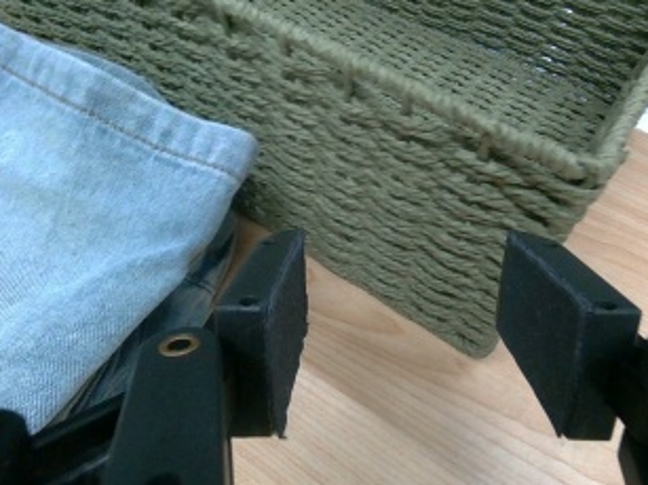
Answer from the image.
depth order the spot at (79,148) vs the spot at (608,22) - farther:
spot at (608,22)
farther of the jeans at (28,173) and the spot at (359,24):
spot at (359,24)
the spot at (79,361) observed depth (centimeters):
14.4
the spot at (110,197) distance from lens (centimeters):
16.9
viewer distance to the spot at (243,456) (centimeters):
18.1
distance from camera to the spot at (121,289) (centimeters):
15.5
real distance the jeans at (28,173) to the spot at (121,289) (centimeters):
6.2
